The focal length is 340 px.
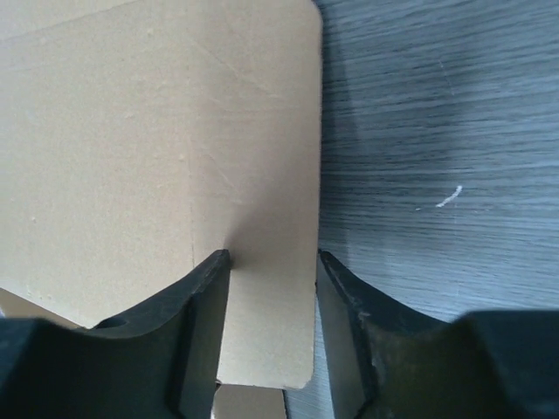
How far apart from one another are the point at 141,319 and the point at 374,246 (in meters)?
0.11

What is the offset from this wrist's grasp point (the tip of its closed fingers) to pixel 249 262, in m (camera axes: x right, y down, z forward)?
(-0.009, 0.004, 0.002)

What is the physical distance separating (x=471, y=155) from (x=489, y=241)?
0.04 m

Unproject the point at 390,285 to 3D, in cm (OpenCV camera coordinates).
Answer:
(5.5, 3.4, 16.1)

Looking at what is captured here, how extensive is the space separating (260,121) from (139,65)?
0.224 ft

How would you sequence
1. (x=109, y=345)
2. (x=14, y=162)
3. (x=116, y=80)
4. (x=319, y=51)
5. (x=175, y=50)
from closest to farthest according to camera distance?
(x=109, y=345) → (x=319, y=51) → (x=175, y=50) → (x=116, y=80) → (x=14, y=162)

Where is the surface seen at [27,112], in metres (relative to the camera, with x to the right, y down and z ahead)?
(-0.149, -0.061, 0.205)

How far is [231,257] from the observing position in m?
0.15

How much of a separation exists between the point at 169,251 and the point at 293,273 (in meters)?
0.07

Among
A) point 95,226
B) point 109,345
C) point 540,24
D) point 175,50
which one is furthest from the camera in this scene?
point 95,226

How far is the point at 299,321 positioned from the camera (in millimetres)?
149

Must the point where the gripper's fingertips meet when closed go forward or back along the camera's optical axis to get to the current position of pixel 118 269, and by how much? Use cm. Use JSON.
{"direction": "forward", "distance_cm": 4.7}

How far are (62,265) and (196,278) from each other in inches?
6.46

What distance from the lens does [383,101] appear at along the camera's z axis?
0.13 metres

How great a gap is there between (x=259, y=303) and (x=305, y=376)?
3.9 centimetres

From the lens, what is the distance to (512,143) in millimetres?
111

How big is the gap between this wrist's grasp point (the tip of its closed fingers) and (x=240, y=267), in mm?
15

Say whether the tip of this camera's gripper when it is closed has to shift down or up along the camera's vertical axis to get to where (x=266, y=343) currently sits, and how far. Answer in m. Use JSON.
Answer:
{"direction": "down", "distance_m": 0.041}

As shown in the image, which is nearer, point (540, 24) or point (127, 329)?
point (127, 329)

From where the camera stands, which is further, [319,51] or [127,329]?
[319,51]

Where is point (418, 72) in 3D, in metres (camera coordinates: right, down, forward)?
(0.049, -0.048, 0.116)

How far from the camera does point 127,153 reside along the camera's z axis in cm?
17.4

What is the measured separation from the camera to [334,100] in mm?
135

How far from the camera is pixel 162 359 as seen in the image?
64 millimetres

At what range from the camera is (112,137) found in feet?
0.58

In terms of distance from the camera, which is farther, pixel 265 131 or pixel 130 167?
pixel 130 167

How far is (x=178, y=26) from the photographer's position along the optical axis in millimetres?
142
